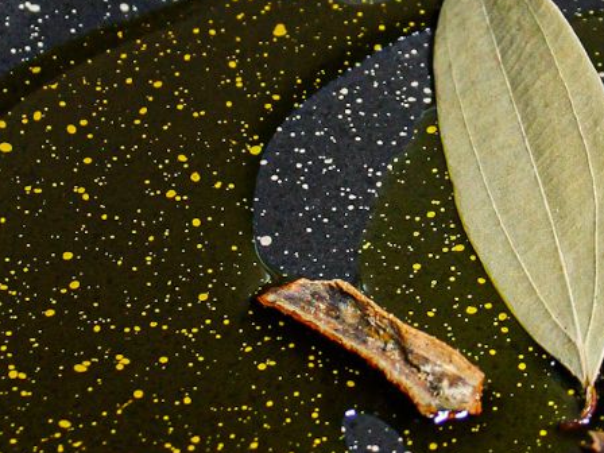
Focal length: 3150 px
Figure out the length of the dark spice fragment seen at (x=383, y=345). [m] Just the number.
0.032
Estimate the camera's range to the dark spice fragment seen at (x=383, y=345). [m] Just the number.
0.420
